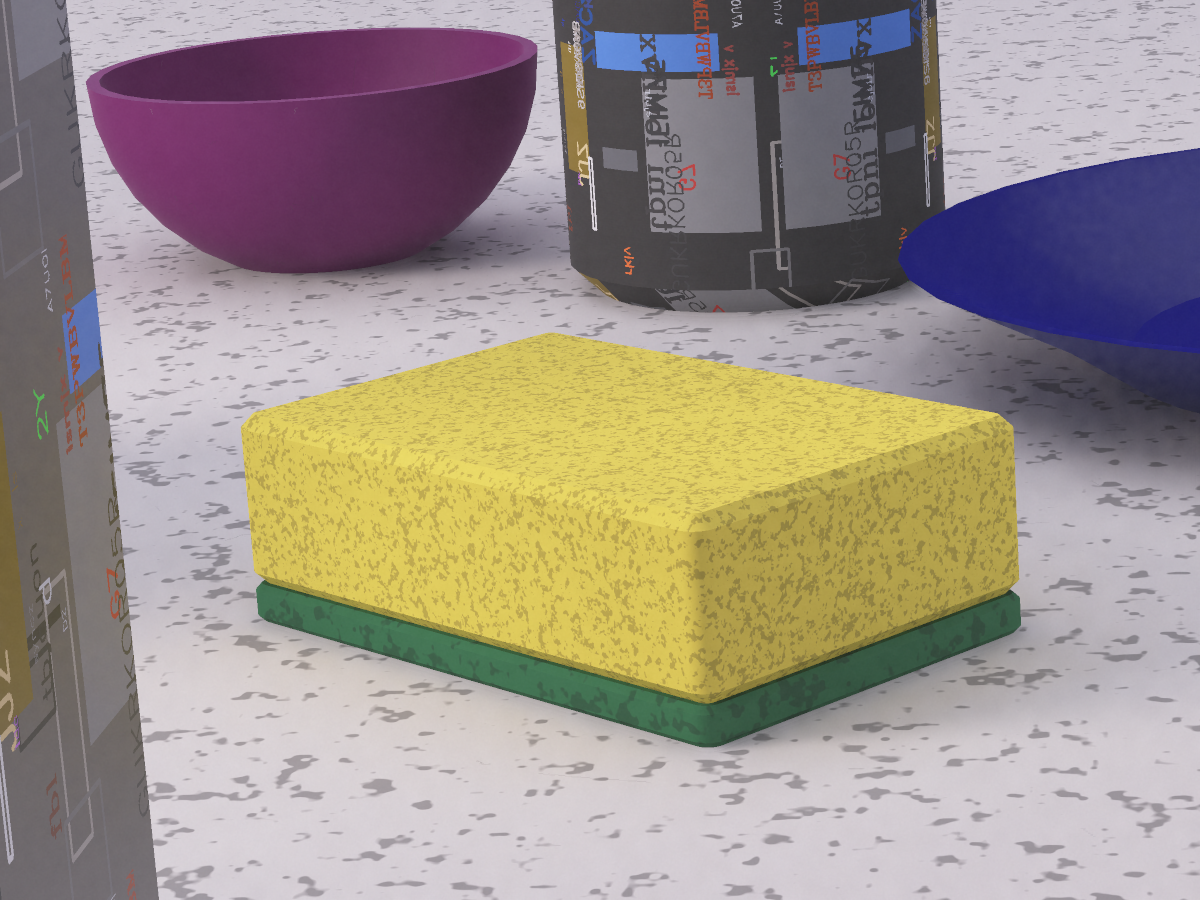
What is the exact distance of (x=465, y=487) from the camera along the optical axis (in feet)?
1.730

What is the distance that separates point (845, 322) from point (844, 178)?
30mm

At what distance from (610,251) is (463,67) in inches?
4.76

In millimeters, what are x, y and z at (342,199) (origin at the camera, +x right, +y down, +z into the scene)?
(-56, -54, 798)

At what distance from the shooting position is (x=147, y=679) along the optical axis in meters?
0.549

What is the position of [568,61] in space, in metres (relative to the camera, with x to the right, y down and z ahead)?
(-0.007, -0.080, 0.764)

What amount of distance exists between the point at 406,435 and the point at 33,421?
0.202 m

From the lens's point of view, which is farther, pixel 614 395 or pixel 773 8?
pixel 773 8

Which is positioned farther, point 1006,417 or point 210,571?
point 1006,417

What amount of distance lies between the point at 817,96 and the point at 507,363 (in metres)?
0.176

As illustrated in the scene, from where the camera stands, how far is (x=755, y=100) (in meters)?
0.740

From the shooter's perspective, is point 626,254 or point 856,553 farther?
point 626,254

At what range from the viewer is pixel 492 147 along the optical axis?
81.4 cm

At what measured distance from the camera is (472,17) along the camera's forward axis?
119.5cm

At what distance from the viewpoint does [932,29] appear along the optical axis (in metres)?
0.765

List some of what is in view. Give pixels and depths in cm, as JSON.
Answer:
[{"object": "sponge", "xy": [637, 531], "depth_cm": 50.2}]

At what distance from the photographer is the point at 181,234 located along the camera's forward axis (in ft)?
2.701

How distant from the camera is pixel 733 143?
74.3cm
